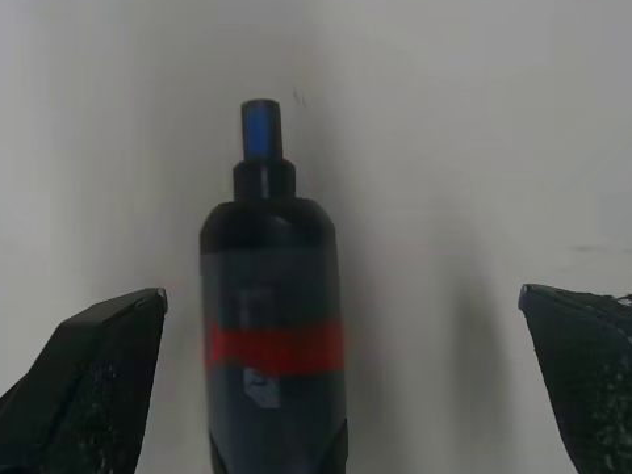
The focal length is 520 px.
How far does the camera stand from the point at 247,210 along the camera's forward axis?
0.117 metres

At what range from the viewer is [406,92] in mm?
139

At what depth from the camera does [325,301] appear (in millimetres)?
116

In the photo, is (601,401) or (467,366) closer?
(601,401)

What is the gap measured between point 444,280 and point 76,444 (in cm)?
9.9

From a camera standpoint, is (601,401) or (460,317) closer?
(601,401)

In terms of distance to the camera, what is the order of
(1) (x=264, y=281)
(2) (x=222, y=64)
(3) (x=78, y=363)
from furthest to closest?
(2) (x=222, y=64), (1) (x=264, y=281), (3) (x=78, y=363)

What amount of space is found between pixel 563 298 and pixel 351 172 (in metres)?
0.067

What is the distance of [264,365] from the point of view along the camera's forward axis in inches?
4.36

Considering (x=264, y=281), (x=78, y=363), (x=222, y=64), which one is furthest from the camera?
(x=222, y=64)

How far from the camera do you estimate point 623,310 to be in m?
0.078

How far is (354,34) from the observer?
0.141 metres

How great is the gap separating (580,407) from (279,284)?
2.39 inches

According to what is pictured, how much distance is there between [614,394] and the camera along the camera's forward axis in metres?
0.073

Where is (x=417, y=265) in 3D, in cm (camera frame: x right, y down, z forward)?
(2.7, 0.8, 13.8)

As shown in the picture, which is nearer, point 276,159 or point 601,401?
point 601,401

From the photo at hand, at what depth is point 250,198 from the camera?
0.121 m

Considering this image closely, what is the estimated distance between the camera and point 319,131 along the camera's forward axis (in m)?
0.141

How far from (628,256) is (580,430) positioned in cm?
7.0

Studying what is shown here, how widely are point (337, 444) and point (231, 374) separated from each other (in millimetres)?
29

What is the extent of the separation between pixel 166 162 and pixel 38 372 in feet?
0.286

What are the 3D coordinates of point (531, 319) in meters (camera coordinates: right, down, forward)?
(0.041, 0.016, 0.099)

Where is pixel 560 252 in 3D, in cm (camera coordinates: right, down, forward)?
(6.3, 0.4, 13.4)
